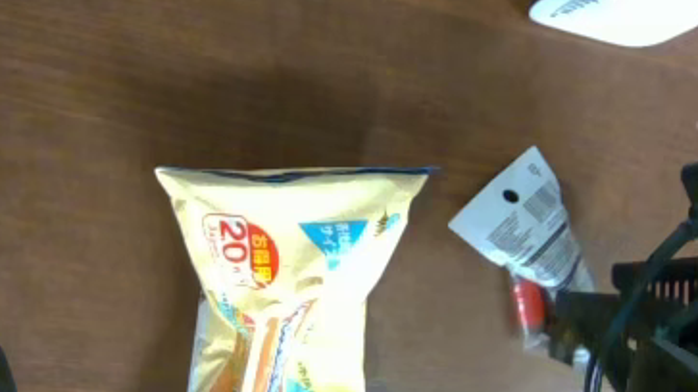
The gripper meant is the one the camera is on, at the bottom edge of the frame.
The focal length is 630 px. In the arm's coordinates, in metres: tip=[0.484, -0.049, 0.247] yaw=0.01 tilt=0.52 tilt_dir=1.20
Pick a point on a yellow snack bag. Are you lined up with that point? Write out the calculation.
Yellow snack bag: at (293, 231)
Going straight down, the gripper lands at: (238, 243)
Error right in the picture ≈ 0.026 m
Error up in the picture ≈ 0.005 m
Picture right, in the arm's axes = (cos(yaw), sin(yaw)) = (cos(0.01), sin(0.01)) = (1.000, 0.010)
Picture up, in the arm's axes = (-sin(yaw), cos(yaw)) = (-0.010, 1.000)
Move = error right × picture right + error up × picture up = 0.026 × (1.000, 0.010) + 0.005 × (-0.010, 1.000) = (0.026, 0.005) m
Target = tip + move = (0.484, -0.049) + (0.026, 0.005) = (0.510, -0.044) m
Distance to move = √(0.026² + 0.005²) = 0.026 m
Lined up (within 0.02 m)? 0.026 ≥ 0.02, so no
